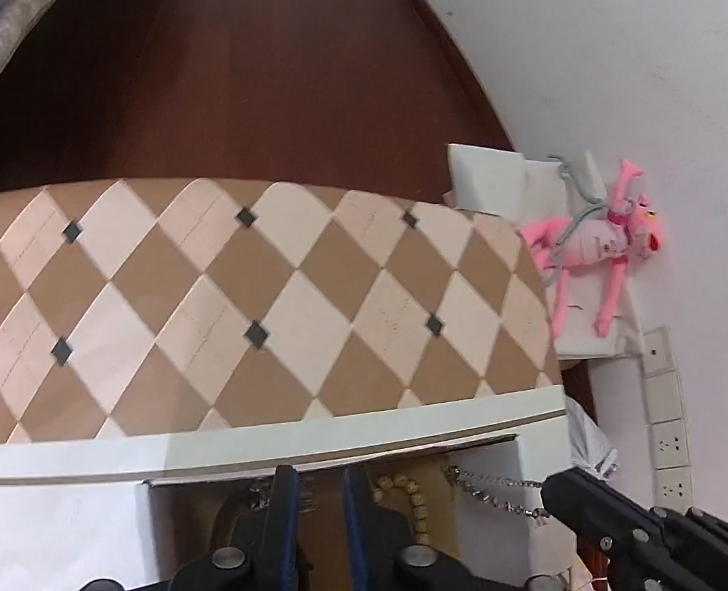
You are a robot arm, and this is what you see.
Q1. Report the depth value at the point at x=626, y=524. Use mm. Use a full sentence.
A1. From the lens, the point at x=626, y=524 is about 111 millimetres away.

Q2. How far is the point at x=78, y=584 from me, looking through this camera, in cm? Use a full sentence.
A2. The camera is separated from the point at x=78, y=584 by 14.5 centimetres.

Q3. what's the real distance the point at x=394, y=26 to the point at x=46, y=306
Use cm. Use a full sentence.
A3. The point at x=394, y=26 and the point at x=46, y=306 are 160.5 centimetres apart.

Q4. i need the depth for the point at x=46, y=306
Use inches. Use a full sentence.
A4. The distance between the lens and the point at x=46, y=306 is 8.0 inches.

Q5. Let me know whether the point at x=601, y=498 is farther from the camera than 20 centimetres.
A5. nope

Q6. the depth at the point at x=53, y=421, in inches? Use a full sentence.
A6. The range from the camera to the point at x=53, y=421 is 7.0 inches.

